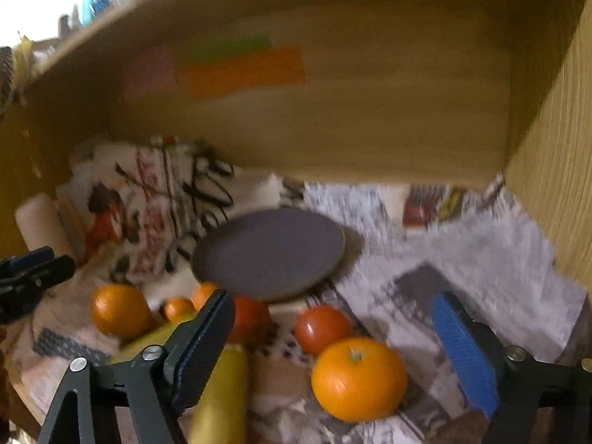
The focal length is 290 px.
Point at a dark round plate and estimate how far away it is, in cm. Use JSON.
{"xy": [271, 256], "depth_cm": 34.9}
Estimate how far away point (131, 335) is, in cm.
20.8
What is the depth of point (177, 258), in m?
0.357
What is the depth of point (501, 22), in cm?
28.2
